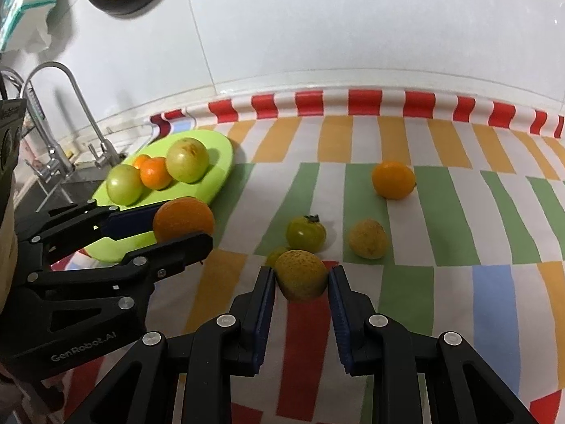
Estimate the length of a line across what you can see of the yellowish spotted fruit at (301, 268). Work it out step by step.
Physical size ≈ 2.5 cm
Opposite edges: (301, 250), (301, 301)
Size in pixels = 301 − 250 = 51 px
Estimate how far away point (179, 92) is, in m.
0.366
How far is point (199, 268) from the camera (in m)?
0.188
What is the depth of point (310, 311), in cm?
15.3
